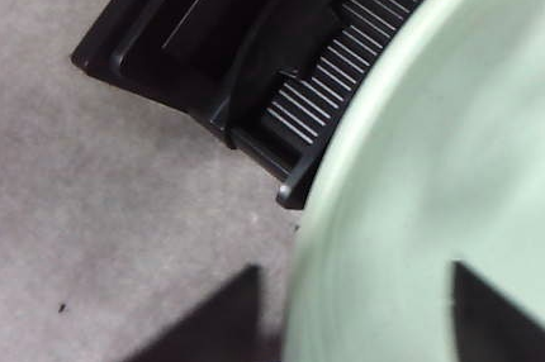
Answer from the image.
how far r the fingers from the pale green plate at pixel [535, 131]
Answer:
Around 63 millimeters to the pale green plate at pixel [535, 131].
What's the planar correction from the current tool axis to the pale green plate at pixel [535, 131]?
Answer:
To center the pale green plate at pixel [535, 131] on the tool axis, the gripper moves 47 millimeters to the right and 22 millimeters up.
